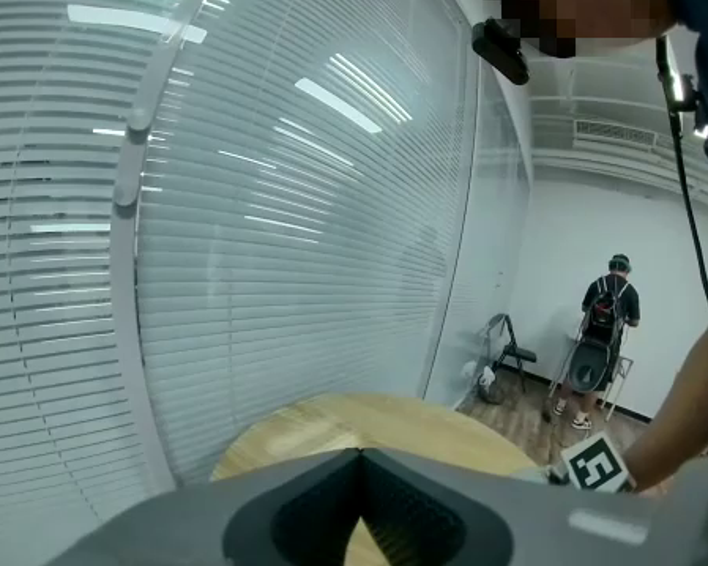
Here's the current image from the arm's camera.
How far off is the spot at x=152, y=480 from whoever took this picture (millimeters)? ~264 millimeters
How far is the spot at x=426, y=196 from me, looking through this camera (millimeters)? ~782 millimeters
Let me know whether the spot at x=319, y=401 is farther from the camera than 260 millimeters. yes
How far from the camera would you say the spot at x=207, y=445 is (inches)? ~13.9 inches
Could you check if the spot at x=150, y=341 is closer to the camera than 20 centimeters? no
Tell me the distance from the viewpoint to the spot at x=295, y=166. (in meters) ~0.433 meters
